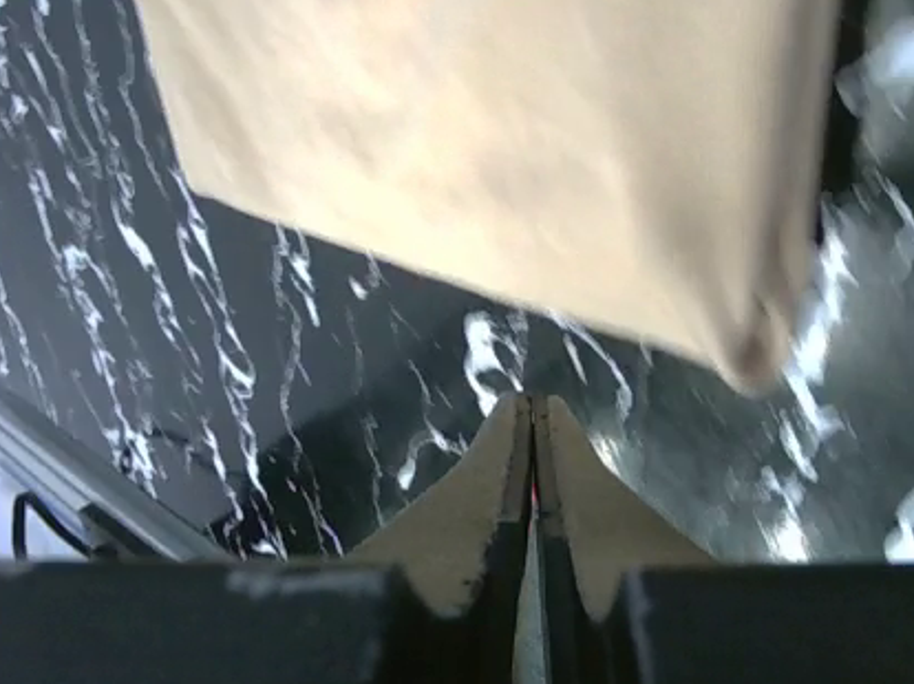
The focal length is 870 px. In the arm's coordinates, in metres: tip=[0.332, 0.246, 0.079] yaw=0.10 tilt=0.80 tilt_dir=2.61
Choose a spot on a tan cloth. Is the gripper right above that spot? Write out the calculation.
Tan cloth: at (491, 18)
Spot straight below the gripper: (691, 307)
Gap right in the picture: about -0.056 m
Gap up in the picture: about 0.055 m
Picture right, in the arm's axes = (cos(yaw), sin(yaw)) = (cos(0.10), sin(0.10)) = (0.995, 0.100)
Picture up, in the arm's axes = (-sin(yaw), cos(yaw)) = (-0.100, 0.995)
Move = gap right * picture right + gap up * picture up = -0.056 * (0.995, 0.100) + 0.055 * (-0.100, 0.995) = (-0.061, 0.049) m
Goal = tip + move = (0.332, 0.246) + (-0.061, 0.049) = (0.271, 0.295) m
Length of the move = sqrt((-0.061)^2 + 0.049^2) = 0.078 m
Lined up (within 0.02 m)? 0.078 >= 0.02, so no
